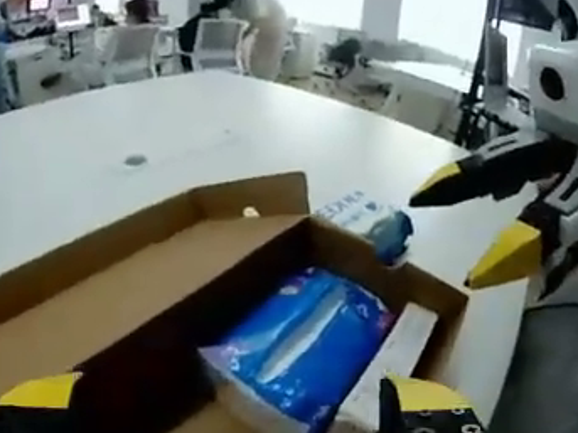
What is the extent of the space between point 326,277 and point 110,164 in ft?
1.384

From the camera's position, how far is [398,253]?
0.415 meters

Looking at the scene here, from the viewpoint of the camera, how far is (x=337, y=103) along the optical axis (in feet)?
3.337

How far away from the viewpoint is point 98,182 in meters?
0.475

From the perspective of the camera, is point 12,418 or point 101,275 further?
point 101,275

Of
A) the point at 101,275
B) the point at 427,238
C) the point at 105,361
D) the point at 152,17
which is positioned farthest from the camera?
the point at 152,17

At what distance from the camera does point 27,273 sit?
0.242 metres

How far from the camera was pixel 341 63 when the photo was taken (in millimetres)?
4636

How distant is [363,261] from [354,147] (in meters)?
0.474

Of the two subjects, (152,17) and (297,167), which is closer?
(297,167)

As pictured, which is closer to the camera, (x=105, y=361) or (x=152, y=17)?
(x=105, y=361)

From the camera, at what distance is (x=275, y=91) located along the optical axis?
104.3cm

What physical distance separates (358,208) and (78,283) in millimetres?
288

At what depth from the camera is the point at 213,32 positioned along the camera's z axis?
2.802 meters

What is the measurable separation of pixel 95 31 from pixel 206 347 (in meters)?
3.489

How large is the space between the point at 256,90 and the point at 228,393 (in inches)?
37.99

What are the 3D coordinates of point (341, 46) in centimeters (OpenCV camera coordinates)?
(79.7, -233.6, 454.1)

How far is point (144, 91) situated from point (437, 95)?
1.987 m

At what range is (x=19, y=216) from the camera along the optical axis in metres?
0.379

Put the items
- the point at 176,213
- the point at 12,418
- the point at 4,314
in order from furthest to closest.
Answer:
the point at 176,213 > the point at 4,314 > the point at 12,418

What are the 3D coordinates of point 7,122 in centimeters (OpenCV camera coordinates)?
(-70.5, -25.8, 68.5)

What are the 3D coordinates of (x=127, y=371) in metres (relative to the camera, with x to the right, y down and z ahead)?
(-0.094, 0.094, 0.184)

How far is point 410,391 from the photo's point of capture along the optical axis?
98 mm
